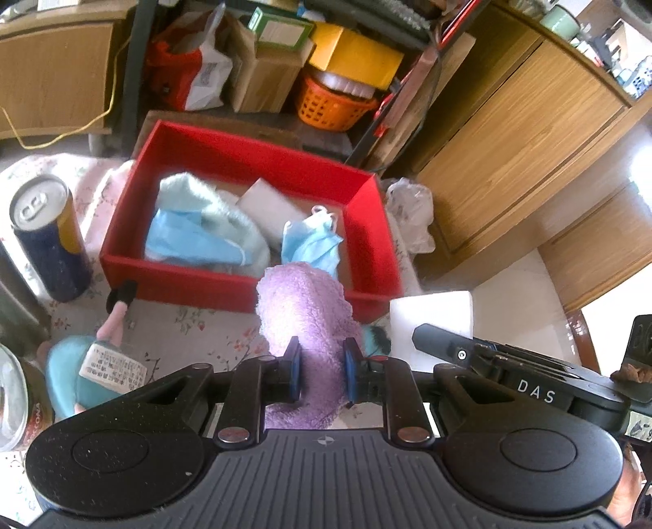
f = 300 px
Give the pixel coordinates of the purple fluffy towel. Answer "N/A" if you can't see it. (306, 309)
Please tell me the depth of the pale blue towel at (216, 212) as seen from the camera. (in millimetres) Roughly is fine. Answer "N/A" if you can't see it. 277 mm
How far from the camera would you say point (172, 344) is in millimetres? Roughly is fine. 247 mm
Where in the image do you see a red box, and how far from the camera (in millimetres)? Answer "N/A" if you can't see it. (228, 287), 241 mm
